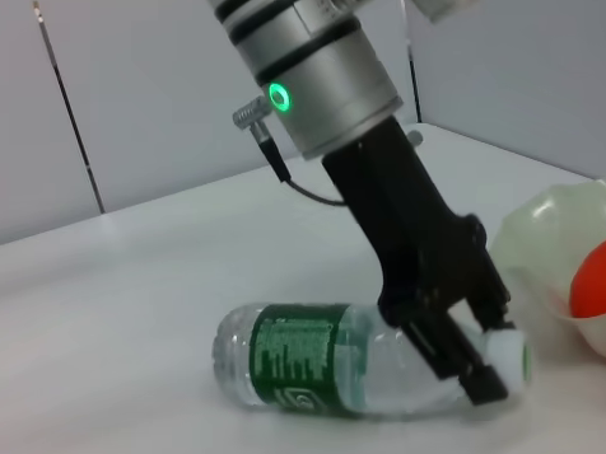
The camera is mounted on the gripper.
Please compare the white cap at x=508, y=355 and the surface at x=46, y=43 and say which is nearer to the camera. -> white cap at x=508, y=355
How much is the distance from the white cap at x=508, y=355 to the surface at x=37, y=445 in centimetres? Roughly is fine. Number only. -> 28
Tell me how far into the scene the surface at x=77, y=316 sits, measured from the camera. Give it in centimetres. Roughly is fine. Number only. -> 64
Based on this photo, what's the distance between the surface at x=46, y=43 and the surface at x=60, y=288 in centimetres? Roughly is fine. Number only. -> 27
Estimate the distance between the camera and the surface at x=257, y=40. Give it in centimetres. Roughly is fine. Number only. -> 34
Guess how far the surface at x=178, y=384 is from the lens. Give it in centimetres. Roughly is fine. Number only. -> 51
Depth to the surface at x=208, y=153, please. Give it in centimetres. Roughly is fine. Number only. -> 90
